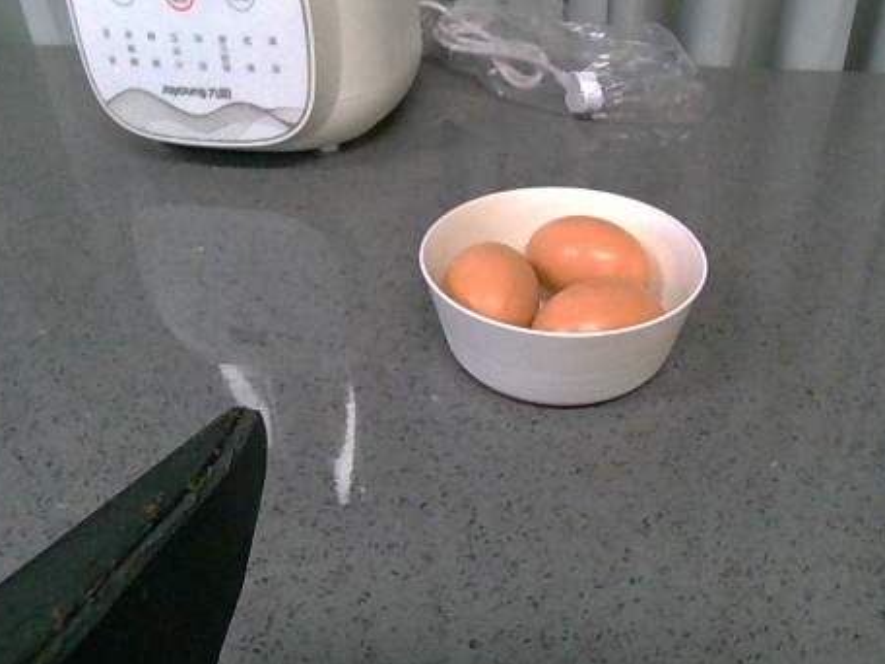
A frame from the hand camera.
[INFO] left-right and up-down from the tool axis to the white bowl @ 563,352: right 1 cm, down 10 cm
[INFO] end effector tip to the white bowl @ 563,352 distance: 18 cm
